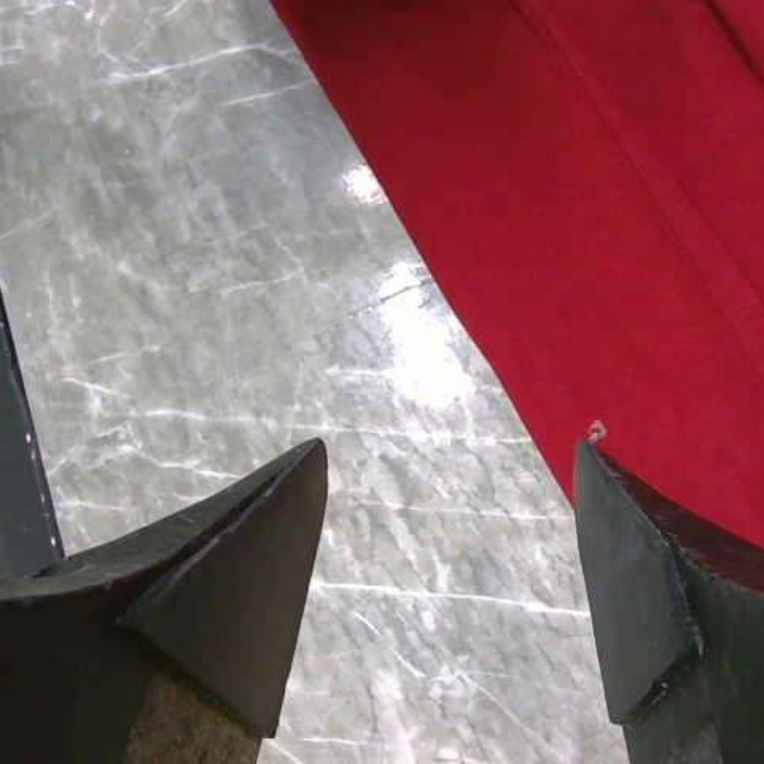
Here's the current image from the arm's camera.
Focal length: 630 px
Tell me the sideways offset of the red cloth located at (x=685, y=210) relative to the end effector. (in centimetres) About 9.6 centimeters to the right.
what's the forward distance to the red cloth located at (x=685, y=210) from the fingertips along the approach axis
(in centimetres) 14.5 centimeters in the pointing direction.
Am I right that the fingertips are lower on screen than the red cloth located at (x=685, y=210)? Yes.
